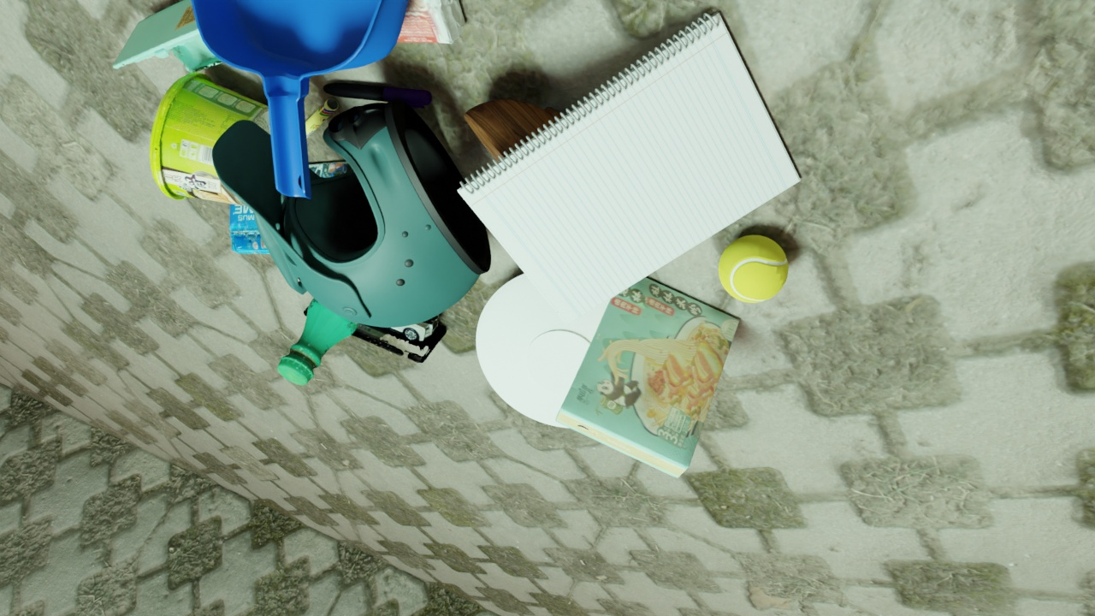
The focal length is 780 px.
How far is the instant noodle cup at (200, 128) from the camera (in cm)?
89.9
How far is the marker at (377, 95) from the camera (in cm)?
81.1
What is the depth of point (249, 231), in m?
0.974
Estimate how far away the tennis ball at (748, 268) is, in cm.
75.7
